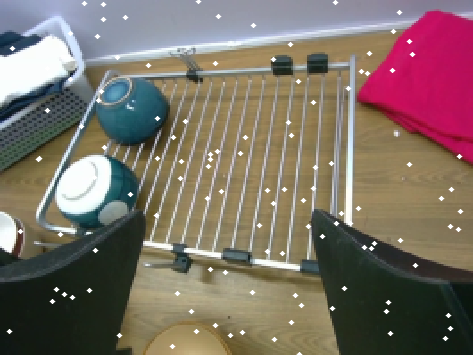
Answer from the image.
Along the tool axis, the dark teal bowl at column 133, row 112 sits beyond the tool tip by 288 millimetres.
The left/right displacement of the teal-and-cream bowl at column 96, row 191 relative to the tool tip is 183 millimetres left.
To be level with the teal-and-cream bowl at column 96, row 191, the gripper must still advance 157 millimetres.
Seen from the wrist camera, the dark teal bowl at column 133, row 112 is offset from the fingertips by 155 millimetres left.
